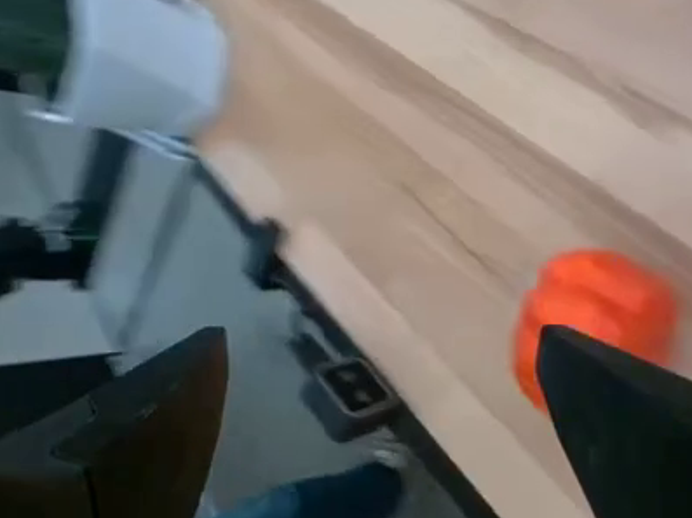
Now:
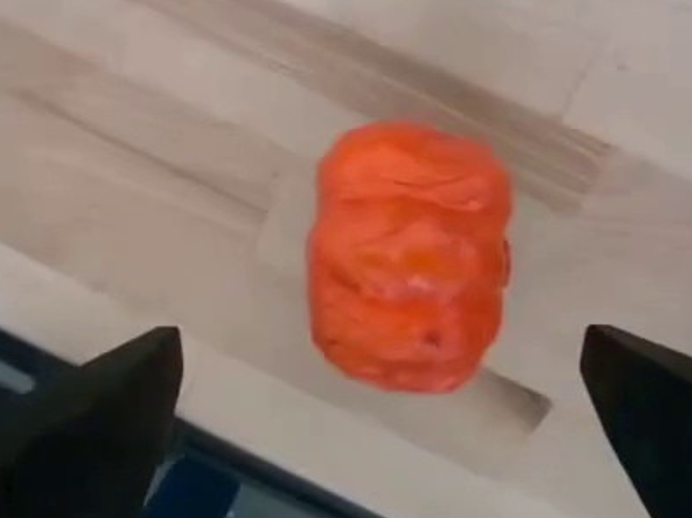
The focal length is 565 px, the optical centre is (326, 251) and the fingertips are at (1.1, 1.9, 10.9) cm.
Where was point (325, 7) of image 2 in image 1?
[590, 172]
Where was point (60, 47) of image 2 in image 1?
[432, 166]
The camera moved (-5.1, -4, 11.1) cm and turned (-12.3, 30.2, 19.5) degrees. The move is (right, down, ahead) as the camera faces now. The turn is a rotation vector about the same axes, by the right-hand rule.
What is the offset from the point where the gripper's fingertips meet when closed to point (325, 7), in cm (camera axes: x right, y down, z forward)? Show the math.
Match in image 1: (590, 172)
Lens distortion: small
Corrected for the turn = (590, 172) rotated by (12.3, -30.2, -19.5) degrees = (225, 20)
Disparity in x = 225 - 325 = -100 px
Pixels from centre = 225 - 326 = -101 px
Depth = (focal length * move right - pixels from centre * move ahead) / disparity = (565 * (-5.1) - (-101) * 11.1) / (-100) = (-2881.5 - (-1121.1)) / (-100) = -1760.4 / (-100) = 17.6 cm
Right of the camera = (x - centre x) * depth / focal length = (325 - 326) * 17.6 / 565 = 0.0 cm
Down from the camera = (y - centre y) * depth / focal length = (7 - 251) * 17.6 / 565 = -7.6 cm
Offset = (right, down, depth) - fingertips = (0.0, -7.6, 17.6) - (1.1, 1.9, 10.9) = (-1.1, -9.5, 6.7) cm
If I closed now, would that point be between the fingertips? no
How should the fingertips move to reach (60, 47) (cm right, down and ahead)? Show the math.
Match in image 1: (432, 166)
Lens distortion: small
Corrected for the turn = (432, 166) rotated by (12.3, -30.2, -19.5) degrees = (63, 46)
Disparity in x = 63 - 60 = 3 px, too small to triangulate
Depth: about 21.1 cm
Right of the camera = (x - centre x) * depth / focal length = (60 - 326) * 21.1 / 565 = -9.9 cm
Down from the camera = (y - centre y) * depth / focal length = (47 - 251) * 21.1 / 565 = -7.6 cm
Offset = (right, down, depth) - fingertips = (-9.9, -7.6, 21.1) - (1.1, 1.9, 10.9) = (-11.0, -9.5, 10.2) cm
If I closed now, would that point be between the fingertips? no
